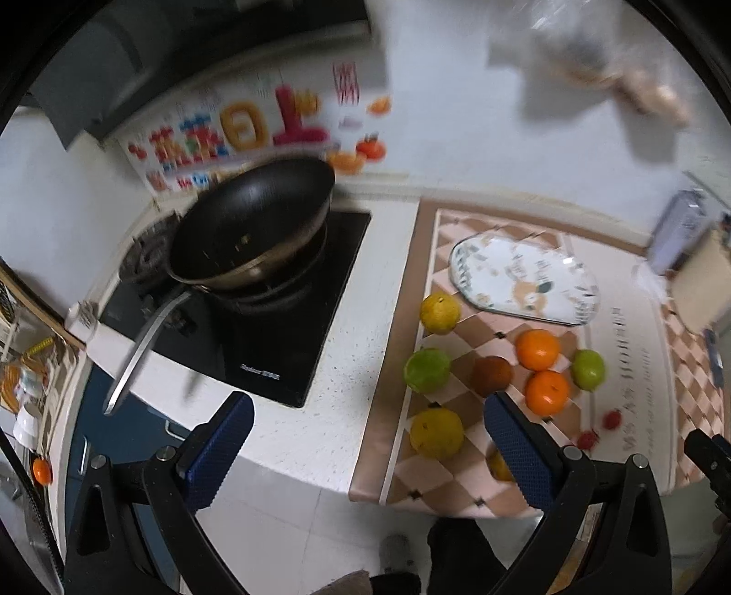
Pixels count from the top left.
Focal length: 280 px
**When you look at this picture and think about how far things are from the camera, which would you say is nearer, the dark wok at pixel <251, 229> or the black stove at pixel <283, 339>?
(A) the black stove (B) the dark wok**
(A)

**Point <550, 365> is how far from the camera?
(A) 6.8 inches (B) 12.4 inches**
(B)

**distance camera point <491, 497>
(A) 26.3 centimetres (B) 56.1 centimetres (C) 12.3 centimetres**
(A)

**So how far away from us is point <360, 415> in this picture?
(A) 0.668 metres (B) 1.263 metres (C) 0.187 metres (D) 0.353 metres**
(D)

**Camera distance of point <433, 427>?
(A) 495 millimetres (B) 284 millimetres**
(B)

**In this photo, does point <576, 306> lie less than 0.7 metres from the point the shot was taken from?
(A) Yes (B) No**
(A)

